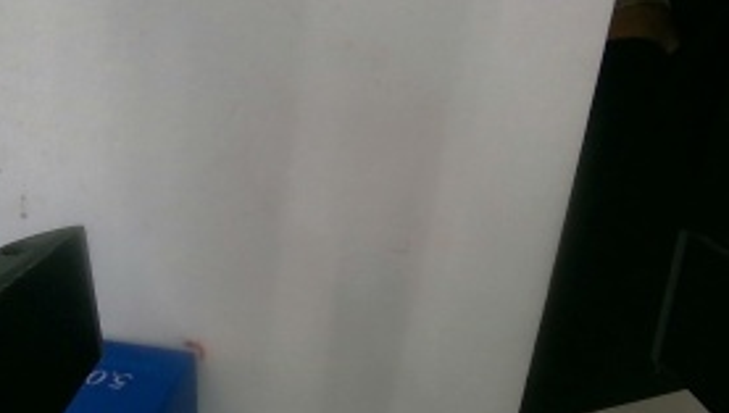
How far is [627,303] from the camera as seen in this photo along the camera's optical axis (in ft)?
1.09

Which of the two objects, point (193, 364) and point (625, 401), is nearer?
point (193, 364)

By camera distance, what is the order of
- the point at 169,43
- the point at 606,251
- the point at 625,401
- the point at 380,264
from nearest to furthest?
the point at 169,43
the point at 380,264
the point at 606,251
the point at 625,401

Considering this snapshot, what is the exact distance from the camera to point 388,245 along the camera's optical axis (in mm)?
233

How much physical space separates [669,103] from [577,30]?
0.15 meters

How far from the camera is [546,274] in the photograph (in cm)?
23.6

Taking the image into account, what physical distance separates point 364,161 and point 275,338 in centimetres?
8.8

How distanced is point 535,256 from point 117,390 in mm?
175

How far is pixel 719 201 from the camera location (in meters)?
0.32

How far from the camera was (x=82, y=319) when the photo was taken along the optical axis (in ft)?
0.29

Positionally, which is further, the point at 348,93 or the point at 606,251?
the point at 606,251

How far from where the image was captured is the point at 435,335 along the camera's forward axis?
24.5 cm

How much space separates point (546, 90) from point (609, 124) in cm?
13.0

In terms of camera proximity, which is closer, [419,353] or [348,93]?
[348,93]

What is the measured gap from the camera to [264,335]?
24.7 centimetres

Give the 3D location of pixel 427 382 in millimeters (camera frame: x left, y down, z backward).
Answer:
(-27, 78, -251)

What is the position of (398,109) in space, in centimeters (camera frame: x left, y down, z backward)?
(-1.2, -3.6, -21.7)

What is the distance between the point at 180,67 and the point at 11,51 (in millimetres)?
67

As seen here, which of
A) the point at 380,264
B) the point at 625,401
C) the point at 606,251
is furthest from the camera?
the point at 625,401

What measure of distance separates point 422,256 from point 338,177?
0.05m

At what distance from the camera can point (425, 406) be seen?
0.26 m

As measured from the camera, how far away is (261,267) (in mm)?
237

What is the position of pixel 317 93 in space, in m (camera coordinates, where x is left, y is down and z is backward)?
(0.018, -0.042, -0.216)
